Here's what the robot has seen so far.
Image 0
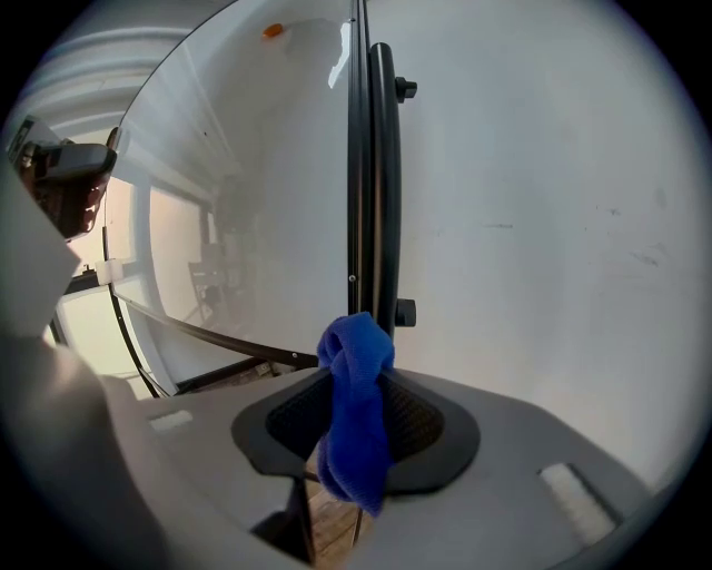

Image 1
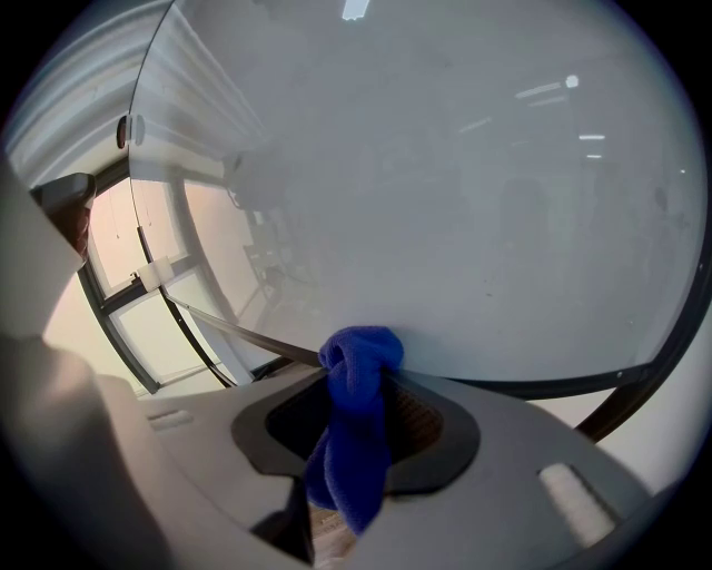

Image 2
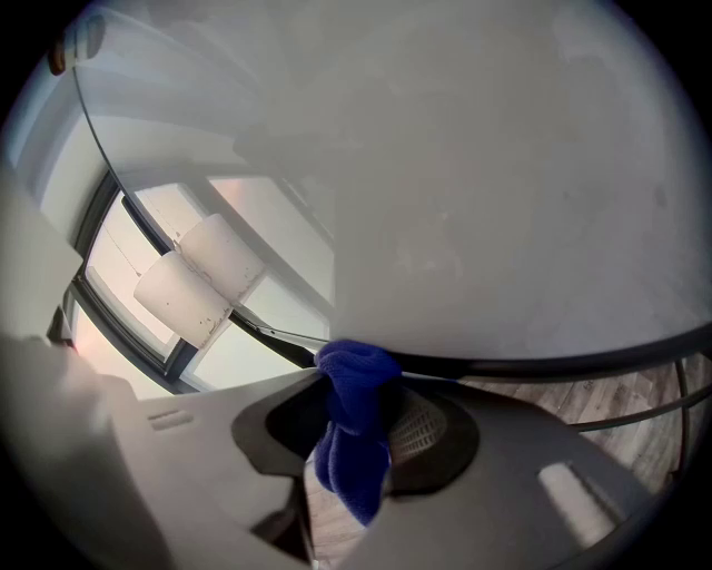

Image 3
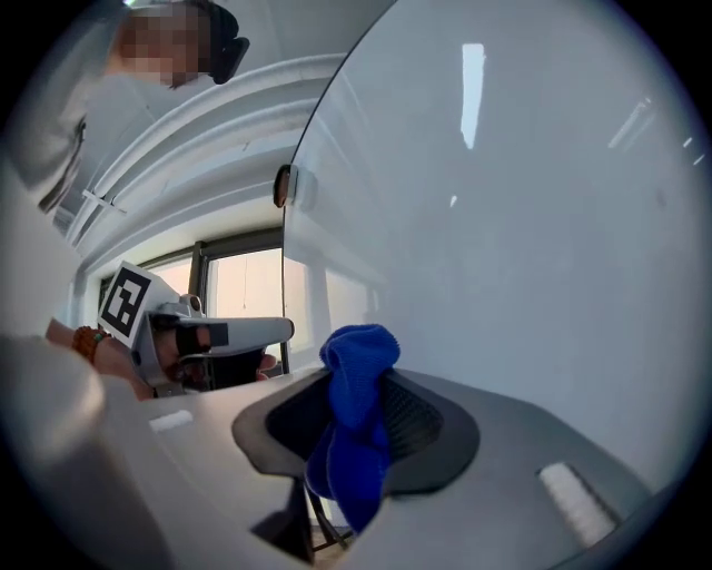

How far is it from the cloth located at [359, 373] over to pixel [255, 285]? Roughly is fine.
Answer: 108 cm
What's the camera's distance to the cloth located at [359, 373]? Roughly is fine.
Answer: 9 cm
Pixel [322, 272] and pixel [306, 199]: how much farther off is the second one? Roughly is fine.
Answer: 8 cm
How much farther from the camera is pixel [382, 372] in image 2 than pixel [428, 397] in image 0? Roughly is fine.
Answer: 3 cm
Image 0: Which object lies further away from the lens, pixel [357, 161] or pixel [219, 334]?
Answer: pixel [219, 334]
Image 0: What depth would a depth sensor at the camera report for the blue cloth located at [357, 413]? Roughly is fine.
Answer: 9 cm
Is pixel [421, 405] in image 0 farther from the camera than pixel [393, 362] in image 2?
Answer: no
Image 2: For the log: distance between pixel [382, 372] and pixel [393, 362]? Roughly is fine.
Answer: 1 cm
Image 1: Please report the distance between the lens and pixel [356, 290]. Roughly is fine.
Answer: 9 cm
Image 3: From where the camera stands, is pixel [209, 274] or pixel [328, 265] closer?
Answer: pixel [328, 265]
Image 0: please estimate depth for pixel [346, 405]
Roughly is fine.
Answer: 9 cm
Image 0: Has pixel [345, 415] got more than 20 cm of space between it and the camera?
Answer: no
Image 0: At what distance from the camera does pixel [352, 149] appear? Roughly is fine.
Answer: 11 cm
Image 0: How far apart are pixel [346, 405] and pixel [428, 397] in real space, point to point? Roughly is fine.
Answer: 5 cm
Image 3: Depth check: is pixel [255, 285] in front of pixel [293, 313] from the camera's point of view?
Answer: no
